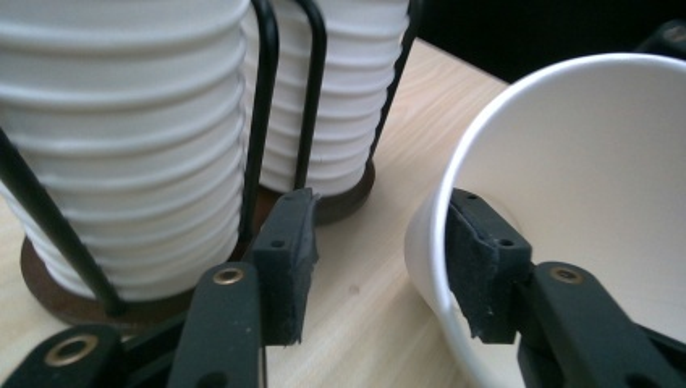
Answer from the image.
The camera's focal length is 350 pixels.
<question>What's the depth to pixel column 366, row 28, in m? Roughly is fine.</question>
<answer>Roughly 0.15 m.</answer>
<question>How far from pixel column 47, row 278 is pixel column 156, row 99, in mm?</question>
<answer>Close to 117 mm.</answer>
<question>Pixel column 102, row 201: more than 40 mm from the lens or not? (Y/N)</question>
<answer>Y</answer>
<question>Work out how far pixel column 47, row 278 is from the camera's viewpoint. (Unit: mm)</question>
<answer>Its depth is about 150 mm.</answer>
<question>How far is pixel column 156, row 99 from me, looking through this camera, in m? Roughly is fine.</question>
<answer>The camera is 0.09 m from pixel column 156, row 99.</answer>
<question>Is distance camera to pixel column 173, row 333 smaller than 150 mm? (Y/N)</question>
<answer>Y</answer>
